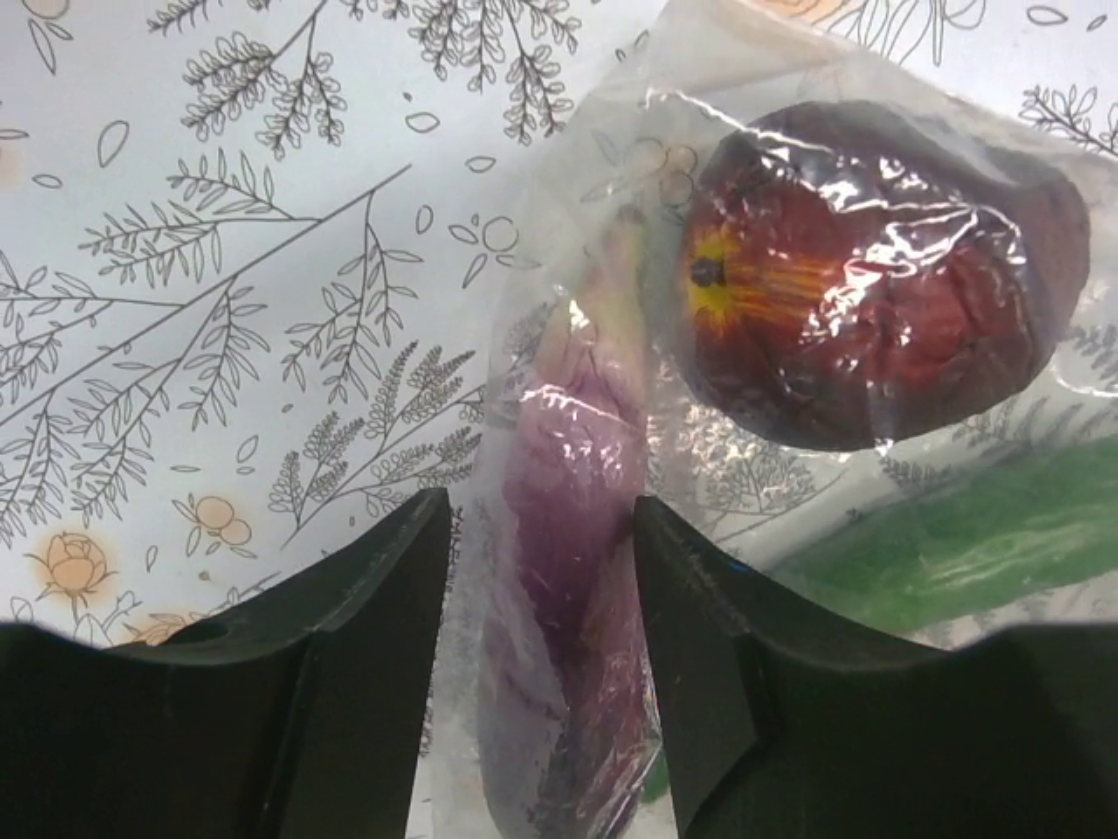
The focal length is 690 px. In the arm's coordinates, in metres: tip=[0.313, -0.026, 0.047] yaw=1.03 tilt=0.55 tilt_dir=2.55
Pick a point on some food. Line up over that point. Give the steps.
Food: at (883, 271)
Spot straight below the gripper: (539, 508)
Gap right in the picture ≈ 0.057 m
Gap up in the picture ≈ 0.053 m
Picture right, in the arm's axes = (cos(yaw), sin(yaw)) = (cos(1.03), sin(1.03)) = (0.515, 0.857)
Picture up, in the arm's axes = (-sin(yaw), cos(yaw)) = (-0.857, 0.515)
Move = gap right × picture right + gap up × picture up = 0.057 × (0.515, 0.857) + 0.053 × (-0.857, 0.515) = (-0.016, 0.076) m
Goal = tip + move = (0.313, -0.026) + (-0.016, 0.076) = (0.297, 0.050) m
Distance to move = √((-0.016)² + 0.076²) = 0.078 m
Lined up before moving (within 0.02 m)? 0.078 ≥ 0.02, so no
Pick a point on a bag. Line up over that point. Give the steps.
Bag: at (816, 306)
Spot straight below the gripper: (539, 508)
Gap right in the picture ≈ 0.046 m
Gap up in the picture ≈ 0.048 m
Picture right, in the arm's axes = (cos(yaw), sin(yaw)) = (cos(1.03), sin(1.03)) = (0.515, 0.857)
Picture up, in the arm's axes = (-sin(yaw), cos(yaw)) = (-0.857, 0.515)
Move = gap right × picture right + gap up × picture up = 0.046 × (0.515, 0.857) + 0.048 × (-0.857, 0.515) = (-0.017, 0.064) m
Goal = tip + move = (0.313, -0.026) + (-0.017, 0.064) = (0.296, 0.038) m
Distance to move = √((-0.017)² + 0.064²) = 0.066 m
Lined up before moving (within 0.02 m)? 0.066 ≥ 0.02, so no
